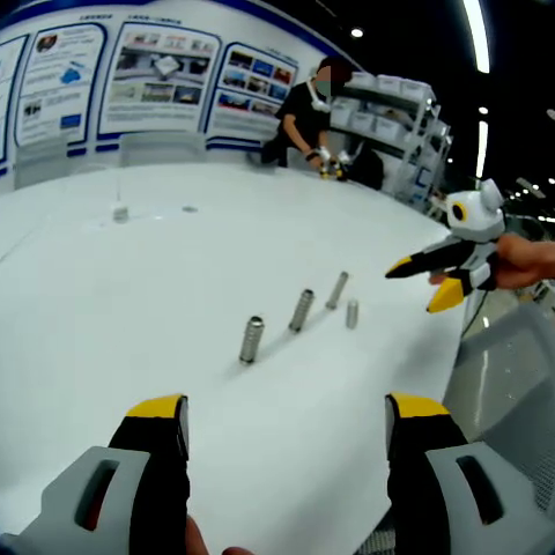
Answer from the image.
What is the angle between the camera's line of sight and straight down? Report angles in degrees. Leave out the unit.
57
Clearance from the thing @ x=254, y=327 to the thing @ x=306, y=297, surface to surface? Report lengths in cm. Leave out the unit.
7
